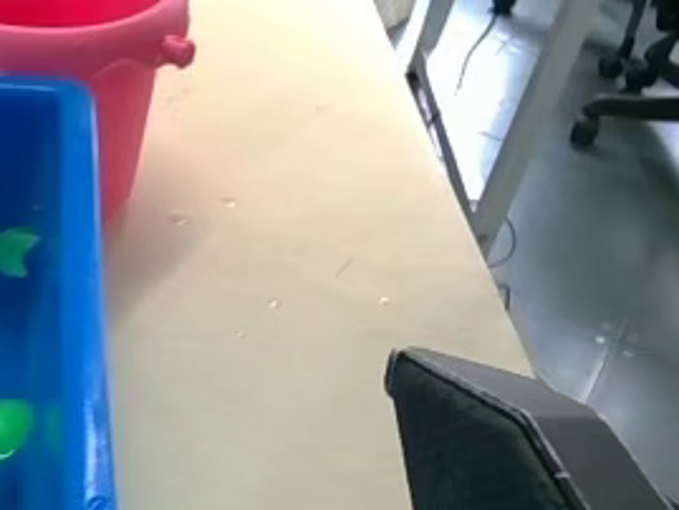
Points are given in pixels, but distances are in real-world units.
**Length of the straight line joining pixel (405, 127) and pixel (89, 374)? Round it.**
0.32 m

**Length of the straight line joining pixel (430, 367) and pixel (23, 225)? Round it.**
0.22 m

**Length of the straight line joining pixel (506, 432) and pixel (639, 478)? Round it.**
0.01 m

